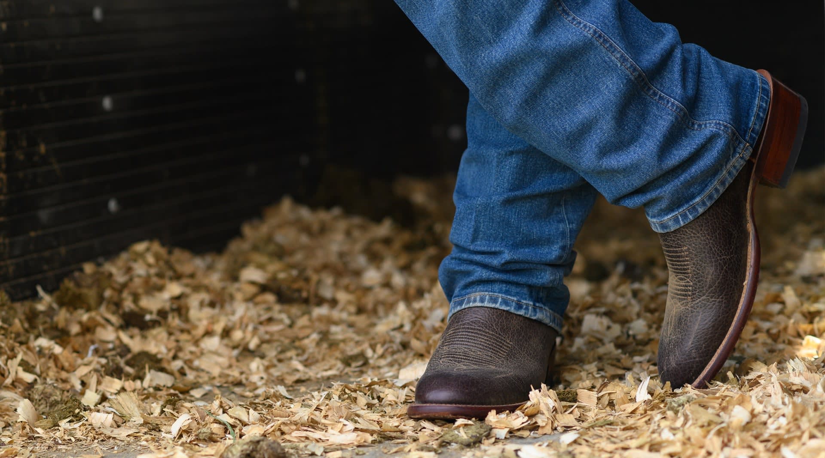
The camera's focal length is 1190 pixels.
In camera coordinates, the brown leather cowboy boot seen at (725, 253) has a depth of 1.028 m.
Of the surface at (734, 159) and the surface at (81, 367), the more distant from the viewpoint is the surface at (81, 367).
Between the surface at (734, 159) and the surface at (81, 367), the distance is 0.694 m.
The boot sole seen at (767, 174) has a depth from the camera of 1.031 m.
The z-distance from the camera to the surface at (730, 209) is 1.026 m.
